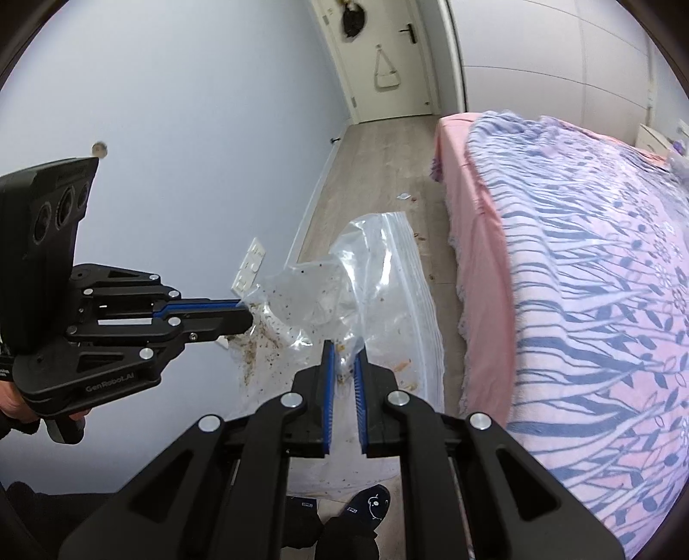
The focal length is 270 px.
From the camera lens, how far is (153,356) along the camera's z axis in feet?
0.30

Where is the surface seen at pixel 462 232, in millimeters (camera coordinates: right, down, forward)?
(402, -175, 797)

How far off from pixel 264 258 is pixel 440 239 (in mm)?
804

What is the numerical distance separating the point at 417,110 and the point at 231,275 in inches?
96.56

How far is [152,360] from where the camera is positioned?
0.09 metres

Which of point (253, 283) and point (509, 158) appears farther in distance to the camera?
point (253, 283)

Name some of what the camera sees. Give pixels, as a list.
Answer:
- door [388,56]

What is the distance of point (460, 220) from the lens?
0.81m

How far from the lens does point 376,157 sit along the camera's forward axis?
5.960ft

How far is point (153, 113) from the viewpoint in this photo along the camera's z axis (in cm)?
50.5

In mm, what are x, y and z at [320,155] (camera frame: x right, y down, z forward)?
(-147, -923, 1707)

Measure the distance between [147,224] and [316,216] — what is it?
1073 mm

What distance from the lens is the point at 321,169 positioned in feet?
5.61

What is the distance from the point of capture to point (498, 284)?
436 millimetres

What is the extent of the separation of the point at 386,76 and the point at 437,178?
163.0cm

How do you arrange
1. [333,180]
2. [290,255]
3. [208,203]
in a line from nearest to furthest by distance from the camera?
[208,203], [290,255], [333,180]

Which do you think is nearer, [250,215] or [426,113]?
[250,215]

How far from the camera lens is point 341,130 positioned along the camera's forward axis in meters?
2.17
